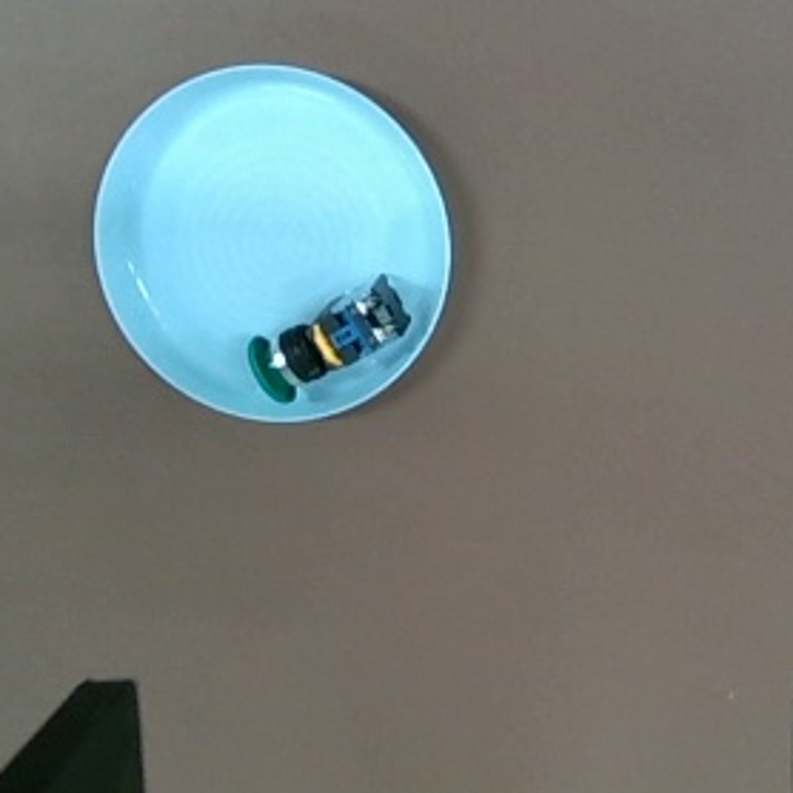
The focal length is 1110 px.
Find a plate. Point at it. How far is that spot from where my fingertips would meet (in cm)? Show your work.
Where the fingertips would meet: at (475, 695), depth: about 16.4 cm
Plate: at (238, 223), depth: about 57.9 cm
Ahead = object depth - fingertip depth = 57.9 - 16.4 = 41.5 cm
Right of the fingertips: about -15.0 cm
Down from the fingertips: about -9.0 cm
Total distance = sqrt(ahead^2 + right^2 + down^2) = sqrt(41.5^2 + (-15.0)^2 + (-9.0)^2) = 45.0 cm
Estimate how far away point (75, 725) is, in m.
0.133
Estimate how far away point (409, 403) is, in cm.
59.5
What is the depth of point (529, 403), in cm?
59.1
